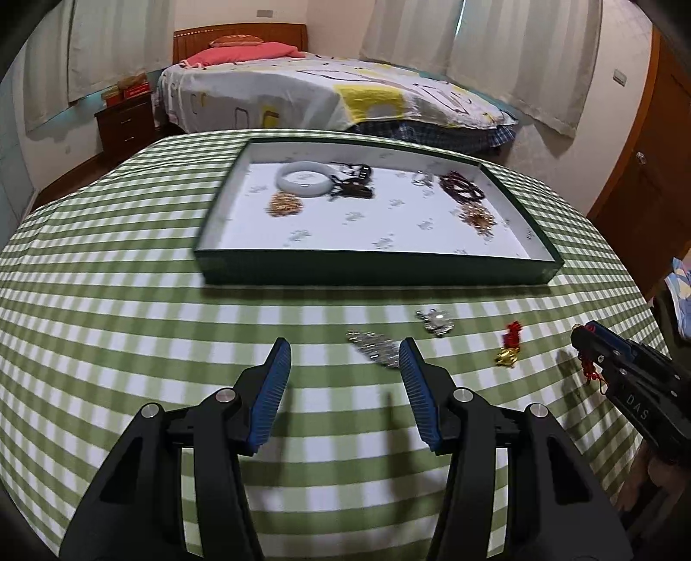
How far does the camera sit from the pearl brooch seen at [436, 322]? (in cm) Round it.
18
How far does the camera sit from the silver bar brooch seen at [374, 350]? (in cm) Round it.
16
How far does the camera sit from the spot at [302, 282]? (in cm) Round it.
19
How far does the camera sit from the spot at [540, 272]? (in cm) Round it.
21
